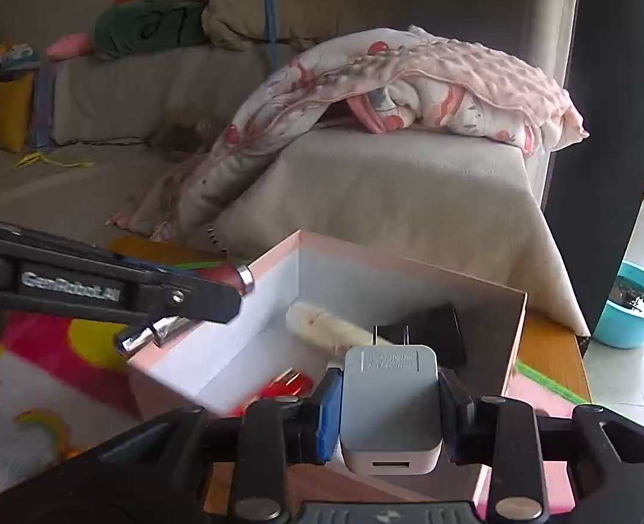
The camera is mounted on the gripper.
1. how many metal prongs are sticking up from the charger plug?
There are two prongs on the charger plug.
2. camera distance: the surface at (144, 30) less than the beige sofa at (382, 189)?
No.
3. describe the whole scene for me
A black gripper holds a light grey USB charger plug in front of an open pink box with a few items inside. A second black arm labelled GenRobot.AI reaches in from the left with a shiny metallic and red object at its end. Behind them is a beige sofa with a pink and white patterned blanket draped over its arm.
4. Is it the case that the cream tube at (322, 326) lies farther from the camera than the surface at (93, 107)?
No.
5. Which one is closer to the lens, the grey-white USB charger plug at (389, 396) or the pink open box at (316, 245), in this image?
The grey-white USB charger plug.
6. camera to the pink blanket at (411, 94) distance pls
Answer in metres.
0.406 meters.
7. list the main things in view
USB charger plug, black gripper, second black arm, open box, red item, black item, cream-coloured item, sofa, patterned blanket, yellow cushion, turquoise tub
